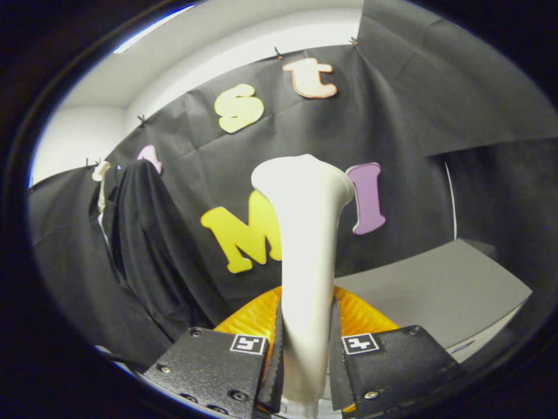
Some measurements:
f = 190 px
Question: How far into the scene is the dark garment @ 155,255, counting from the camera? In m, please.
Answer: 0.285 meters.

Question: distance camera pixel 311,107
In m, please.
Answer: 0.584 meters.

Question: I'm wondering how far the dark garment @ 155,255 is from pixel 279,156. In m, please.
Answer: 0.528 meters.

Question: what is distance between pixel 361,244 and pixel 313,289
In m, please.
Answer: 0.607 meters.

